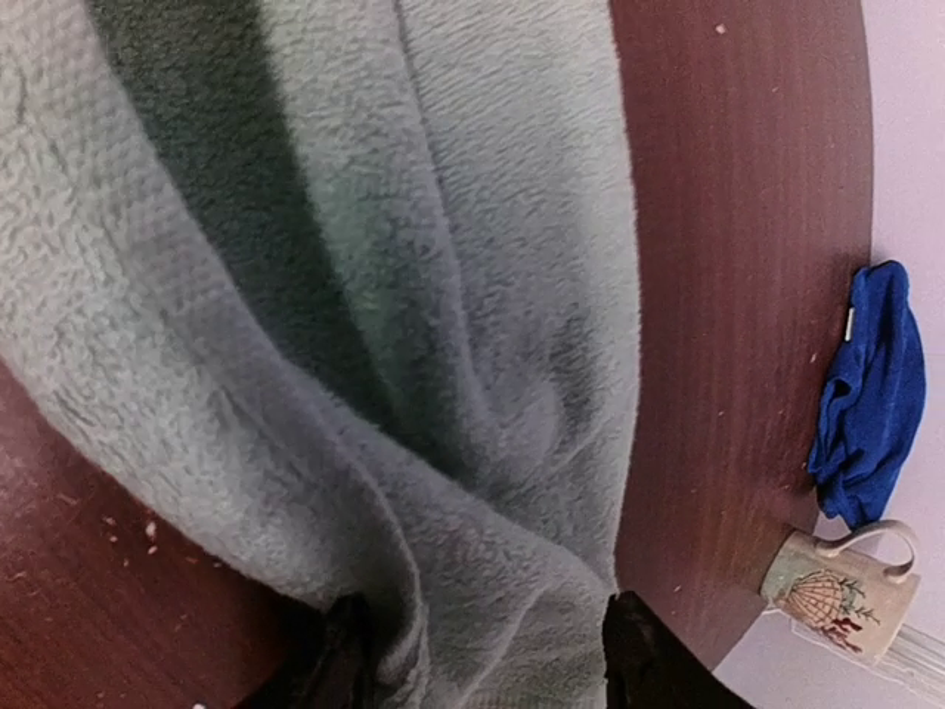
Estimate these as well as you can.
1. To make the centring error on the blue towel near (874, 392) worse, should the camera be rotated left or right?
Left.
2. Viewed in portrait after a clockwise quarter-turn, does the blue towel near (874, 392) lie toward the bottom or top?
Bottom.
